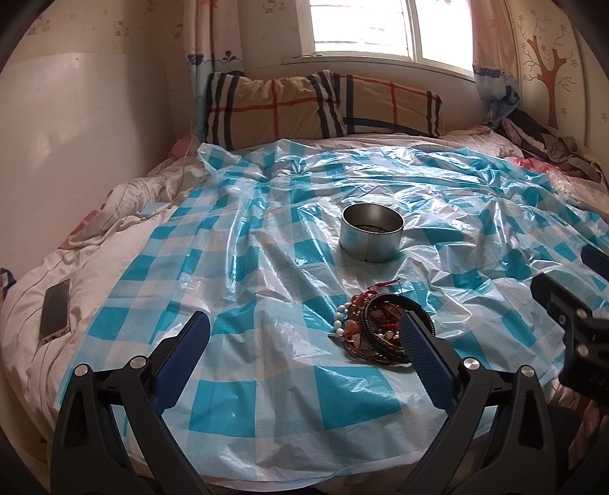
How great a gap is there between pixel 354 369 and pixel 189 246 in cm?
31.6

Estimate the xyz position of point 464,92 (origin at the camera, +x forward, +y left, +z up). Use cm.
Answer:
(92.7, -98.0, 94.0)

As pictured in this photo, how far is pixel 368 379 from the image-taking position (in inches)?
6.21

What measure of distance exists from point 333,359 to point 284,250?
19.5 cm

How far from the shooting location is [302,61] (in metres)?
0.914

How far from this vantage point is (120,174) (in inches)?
27.65

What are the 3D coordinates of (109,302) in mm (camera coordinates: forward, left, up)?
(245, 276, -78)

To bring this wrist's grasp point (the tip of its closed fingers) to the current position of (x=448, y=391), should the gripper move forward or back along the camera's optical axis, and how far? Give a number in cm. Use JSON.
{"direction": "back", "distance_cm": 7.3}

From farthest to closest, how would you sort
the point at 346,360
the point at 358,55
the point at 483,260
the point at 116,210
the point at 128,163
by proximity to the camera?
the point at 358,55 → the point at 128,163 → the point at 116,210 → the point at 483,260 → the point at 346,360

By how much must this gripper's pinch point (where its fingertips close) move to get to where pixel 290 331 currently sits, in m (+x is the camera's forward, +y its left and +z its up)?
(0.084, 0.011, -0.045)

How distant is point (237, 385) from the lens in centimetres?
17.9

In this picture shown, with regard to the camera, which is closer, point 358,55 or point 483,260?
point 483,260

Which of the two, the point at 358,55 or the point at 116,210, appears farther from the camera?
the point at 358,55

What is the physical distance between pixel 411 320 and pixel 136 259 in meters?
0.396

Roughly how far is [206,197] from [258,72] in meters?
0.849

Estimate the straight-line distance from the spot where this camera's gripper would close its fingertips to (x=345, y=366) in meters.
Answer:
0.088

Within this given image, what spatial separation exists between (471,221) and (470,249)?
0.070 metres

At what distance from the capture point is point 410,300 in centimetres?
22.5

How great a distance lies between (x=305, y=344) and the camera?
0.646 ft

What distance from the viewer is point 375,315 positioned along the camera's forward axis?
0.231 metres

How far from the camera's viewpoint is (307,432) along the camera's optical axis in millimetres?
133

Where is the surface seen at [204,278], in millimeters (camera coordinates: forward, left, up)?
(319, 143, -44)

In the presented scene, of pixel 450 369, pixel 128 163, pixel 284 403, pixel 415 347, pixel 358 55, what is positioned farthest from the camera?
pixel 358 55

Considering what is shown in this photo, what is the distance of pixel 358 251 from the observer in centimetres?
33.4

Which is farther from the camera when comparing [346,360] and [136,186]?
[136,186]

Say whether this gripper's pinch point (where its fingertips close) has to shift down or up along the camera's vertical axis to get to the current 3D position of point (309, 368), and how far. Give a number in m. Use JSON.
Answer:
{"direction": "down", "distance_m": 0.062}

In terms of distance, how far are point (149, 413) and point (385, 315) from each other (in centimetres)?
23.0
